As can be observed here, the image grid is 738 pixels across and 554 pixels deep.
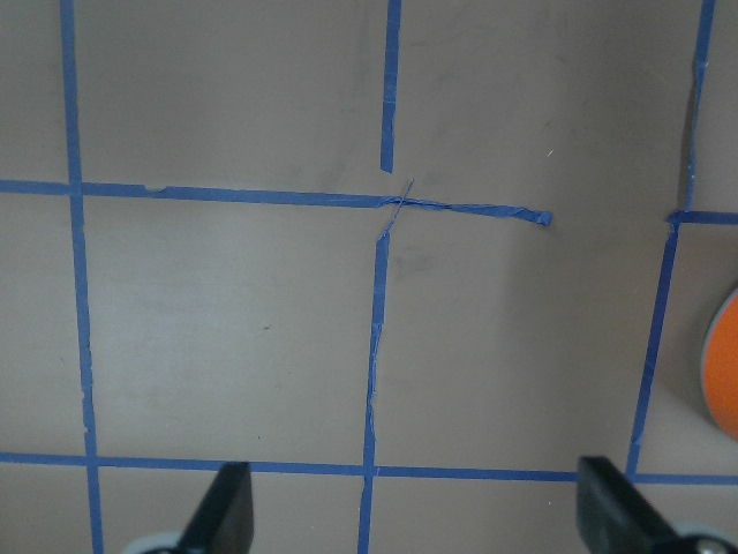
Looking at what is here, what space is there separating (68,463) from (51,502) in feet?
0.148

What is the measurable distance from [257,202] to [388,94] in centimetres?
13.3

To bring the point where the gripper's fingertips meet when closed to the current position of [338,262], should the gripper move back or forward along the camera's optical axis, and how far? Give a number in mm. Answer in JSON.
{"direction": "forward", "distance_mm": 280}

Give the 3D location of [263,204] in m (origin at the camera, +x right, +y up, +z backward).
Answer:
(-0.086, 0.059, -0.429)

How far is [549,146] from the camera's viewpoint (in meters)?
0.423

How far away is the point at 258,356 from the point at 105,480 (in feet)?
0.610

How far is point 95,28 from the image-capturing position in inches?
15.67

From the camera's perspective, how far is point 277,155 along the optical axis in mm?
421

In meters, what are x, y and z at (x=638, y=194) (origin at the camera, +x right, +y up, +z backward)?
(0.217, 0.068, -0.433)

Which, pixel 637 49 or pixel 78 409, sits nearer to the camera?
pixel 637 49

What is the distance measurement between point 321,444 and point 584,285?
0.266 meters

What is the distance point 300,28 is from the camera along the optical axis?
401 millimetres

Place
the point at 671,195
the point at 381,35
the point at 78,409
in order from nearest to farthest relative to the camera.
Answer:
the point at 381,35, the point at 671,195, the point at 78,409

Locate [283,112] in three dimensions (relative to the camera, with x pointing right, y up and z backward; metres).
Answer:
(-0.067, 0.129, -0.414)

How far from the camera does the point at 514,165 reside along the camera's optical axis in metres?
0.426

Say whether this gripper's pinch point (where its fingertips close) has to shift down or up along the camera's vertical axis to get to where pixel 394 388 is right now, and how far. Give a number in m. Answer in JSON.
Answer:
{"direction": "down", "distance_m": 0.037}

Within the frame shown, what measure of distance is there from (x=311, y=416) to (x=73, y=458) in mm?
217

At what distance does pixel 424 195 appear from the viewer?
1.412ft

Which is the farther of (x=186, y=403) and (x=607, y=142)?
(x=186, y=403)

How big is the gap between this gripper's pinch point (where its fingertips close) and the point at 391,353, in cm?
29.9

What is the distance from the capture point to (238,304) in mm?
447

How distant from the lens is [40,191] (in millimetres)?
423

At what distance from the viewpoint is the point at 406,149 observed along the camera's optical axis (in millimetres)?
422

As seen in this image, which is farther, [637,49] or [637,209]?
[637,209]

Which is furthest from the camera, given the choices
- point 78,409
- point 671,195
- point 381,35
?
point 78,409

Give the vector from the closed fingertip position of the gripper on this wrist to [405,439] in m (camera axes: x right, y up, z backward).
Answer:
(0.019, -0.085, -0.317)

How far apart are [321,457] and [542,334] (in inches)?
8.78
